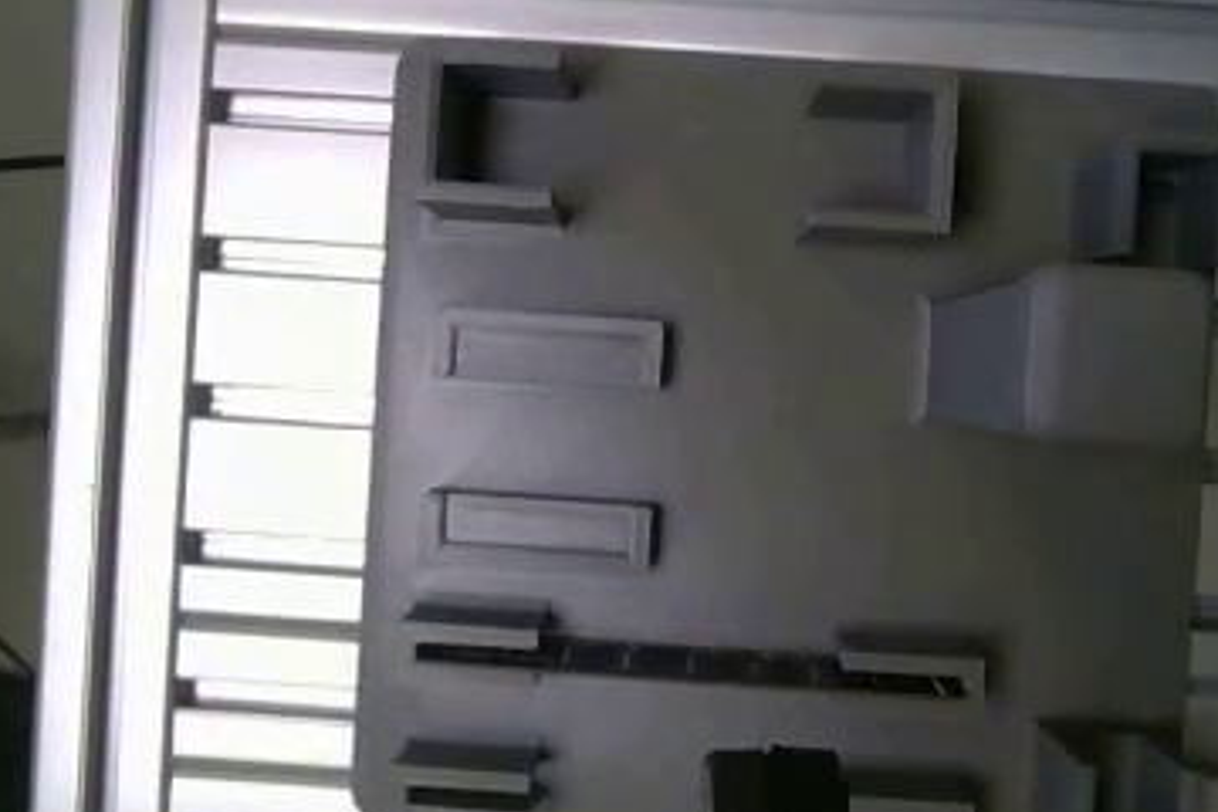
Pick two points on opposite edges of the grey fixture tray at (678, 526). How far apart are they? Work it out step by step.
Physical size ≈ 21.5 cm
Edges: (380, 428), (1200, 484)
Size in the image = √((1200 − 380)² + (484 − 428)²) = 822 px
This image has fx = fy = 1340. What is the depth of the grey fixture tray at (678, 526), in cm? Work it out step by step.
Depth = focal length × physical size ÷ size in the image = 1340 × 21.5 ÷ 822 = 35.0 cm
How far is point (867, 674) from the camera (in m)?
0.342
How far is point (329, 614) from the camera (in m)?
0.358
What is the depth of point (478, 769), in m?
0.332
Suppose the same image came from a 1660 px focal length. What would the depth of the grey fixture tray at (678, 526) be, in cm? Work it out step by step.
Depth = focal length × physical size ÷ size in the image = 1660 × 21.5 ÷ 822 = 43.4 cm
